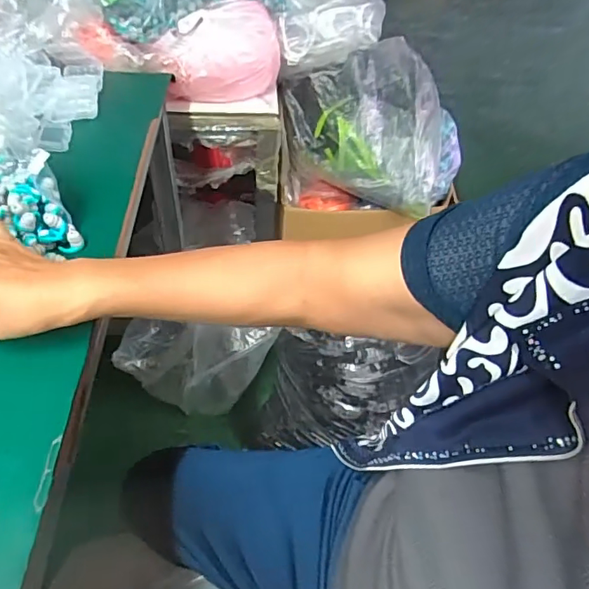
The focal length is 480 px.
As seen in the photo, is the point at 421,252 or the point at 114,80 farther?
the point at 114,80

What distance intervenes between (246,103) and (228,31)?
0.383 ft

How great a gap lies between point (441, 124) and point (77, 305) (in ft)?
2.966

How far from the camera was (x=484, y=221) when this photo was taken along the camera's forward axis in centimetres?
28.2

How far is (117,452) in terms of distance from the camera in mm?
1011

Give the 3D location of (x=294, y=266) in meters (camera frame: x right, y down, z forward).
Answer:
(0.000, -0.022, 0.394)

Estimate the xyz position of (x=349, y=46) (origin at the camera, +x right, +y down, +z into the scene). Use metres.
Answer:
(0.104, -0.472, 0.943)

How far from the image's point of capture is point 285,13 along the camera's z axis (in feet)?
3.055

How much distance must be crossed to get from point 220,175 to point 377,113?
326 millimetres

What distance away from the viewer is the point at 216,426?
45.49 inches

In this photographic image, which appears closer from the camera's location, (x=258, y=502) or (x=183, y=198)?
(x=258, y=502)

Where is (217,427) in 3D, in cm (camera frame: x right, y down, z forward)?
(-18.7, 32.3, 115.3)

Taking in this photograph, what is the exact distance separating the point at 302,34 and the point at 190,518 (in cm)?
85.4

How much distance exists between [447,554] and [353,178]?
0.804m

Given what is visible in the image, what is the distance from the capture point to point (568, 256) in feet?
0.772

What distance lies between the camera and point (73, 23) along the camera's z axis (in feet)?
2.321

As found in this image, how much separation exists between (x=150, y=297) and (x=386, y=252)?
0.186 meters

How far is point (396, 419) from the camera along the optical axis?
42.6cm

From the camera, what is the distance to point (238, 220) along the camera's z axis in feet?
3.752

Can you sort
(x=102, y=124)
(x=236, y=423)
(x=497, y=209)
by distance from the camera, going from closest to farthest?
1. (x=497, y=209)
2. (x=102, y=124)
3. (x=236, y=423)

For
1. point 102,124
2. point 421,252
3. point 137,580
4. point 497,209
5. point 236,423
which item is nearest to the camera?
point 497,209

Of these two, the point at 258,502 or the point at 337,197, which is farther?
the point at 337,197

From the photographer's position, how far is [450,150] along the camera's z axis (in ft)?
3.503
